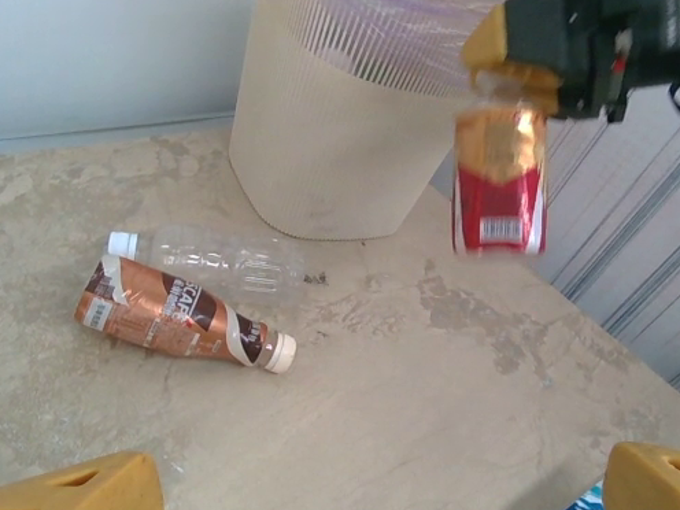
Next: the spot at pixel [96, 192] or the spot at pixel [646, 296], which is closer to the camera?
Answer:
The spot at pixel [96, 192]
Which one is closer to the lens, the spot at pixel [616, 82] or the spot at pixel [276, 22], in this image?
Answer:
The spot at pixel [616, 82]
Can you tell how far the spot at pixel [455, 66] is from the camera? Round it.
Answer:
19 inches
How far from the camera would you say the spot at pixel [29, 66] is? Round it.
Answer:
24 inches
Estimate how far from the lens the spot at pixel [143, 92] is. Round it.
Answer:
28 inches
